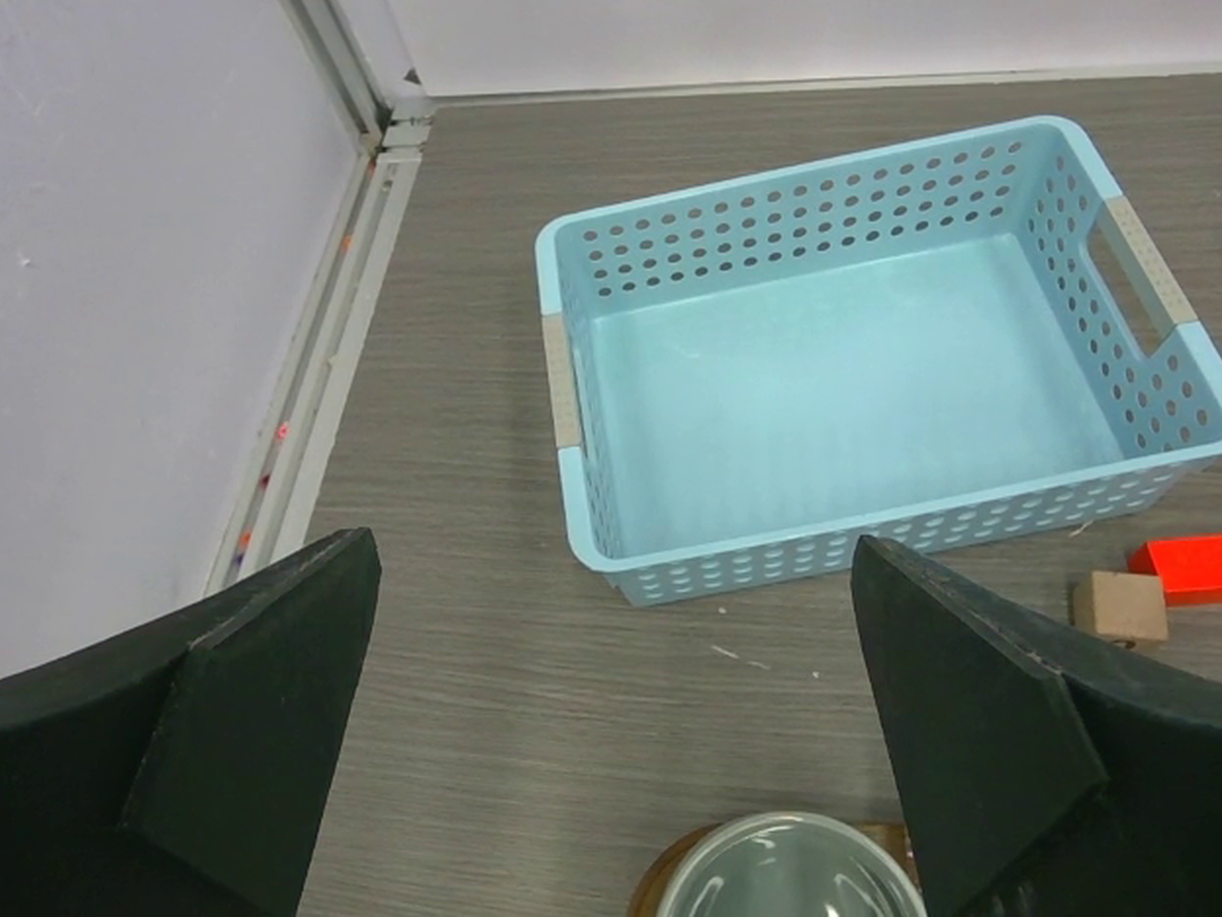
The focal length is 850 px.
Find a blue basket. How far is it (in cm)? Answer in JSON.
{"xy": [848, 367], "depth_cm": 48.6}
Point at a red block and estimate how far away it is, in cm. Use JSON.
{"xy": [1217, 569], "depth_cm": 38.2}
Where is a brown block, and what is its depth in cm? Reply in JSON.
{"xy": [1119, 612], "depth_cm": 37.7}
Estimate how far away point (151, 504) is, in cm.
48.9
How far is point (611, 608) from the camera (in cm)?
44.1
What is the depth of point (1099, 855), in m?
0.073
